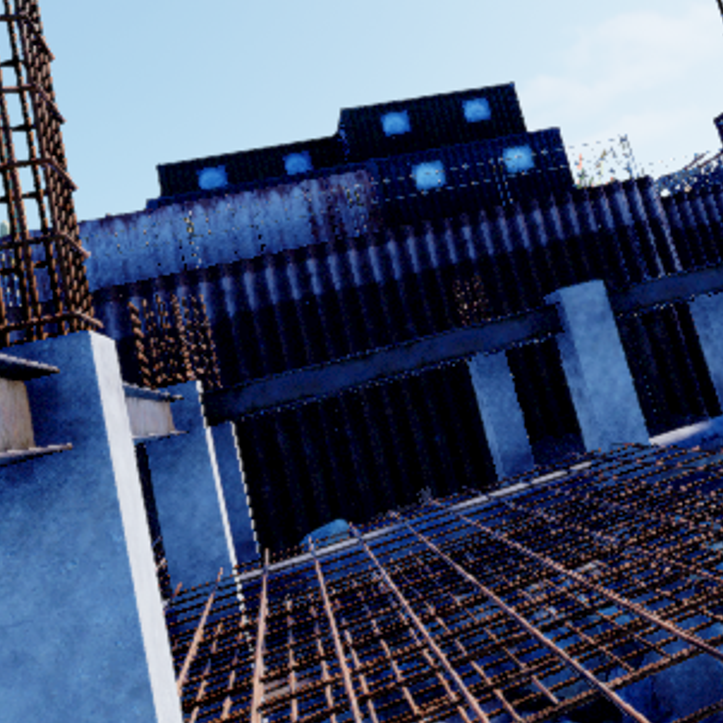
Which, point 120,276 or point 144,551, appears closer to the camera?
point 144,551

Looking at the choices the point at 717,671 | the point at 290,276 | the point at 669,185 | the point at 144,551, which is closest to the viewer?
the point at 144,551

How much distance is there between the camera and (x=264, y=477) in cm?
1848

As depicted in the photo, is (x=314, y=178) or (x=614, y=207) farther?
(x=314, y=178)

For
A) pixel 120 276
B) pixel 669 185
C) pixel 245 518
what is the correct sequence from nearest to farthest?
pixel 245 518
pixel 120 276
pixel 669 185

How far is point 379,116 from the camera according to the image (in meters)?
24.4

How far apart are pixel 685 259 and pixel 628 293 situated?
1632 centimetres

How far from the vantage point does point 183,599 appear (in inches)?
315

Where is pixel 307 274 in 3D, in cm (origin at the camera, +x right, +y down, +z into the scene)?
(-120, -226, 1889)

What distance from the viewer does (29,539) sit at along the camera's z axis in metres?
3.89

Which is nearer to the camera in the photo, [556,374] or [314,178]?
[556,374]

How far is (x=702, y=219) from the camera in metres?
24.2

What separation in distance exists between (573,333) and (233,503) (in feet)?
22.7

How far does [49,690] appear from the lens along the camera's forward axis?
152 inches

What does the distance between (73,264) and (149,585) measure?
1.68 metres

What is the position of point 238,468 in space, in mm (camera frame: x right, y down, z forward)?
(-1928, 1614, 13853)

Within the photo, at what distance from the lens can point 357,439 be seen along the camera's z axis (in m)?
18.8

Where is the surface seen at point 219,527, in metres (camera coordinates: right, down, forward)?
(-1.40, 1.63, 8.87)

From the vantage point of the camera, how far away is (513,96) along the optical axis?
24.8 m

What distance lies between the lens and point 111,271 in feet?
68.5

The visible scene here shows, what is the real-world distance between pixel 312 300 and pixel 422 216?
4858 millimetres

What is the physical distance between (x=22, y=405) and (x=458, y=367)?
15735mm

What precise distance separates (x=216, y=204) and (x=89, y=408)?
59.2 feet
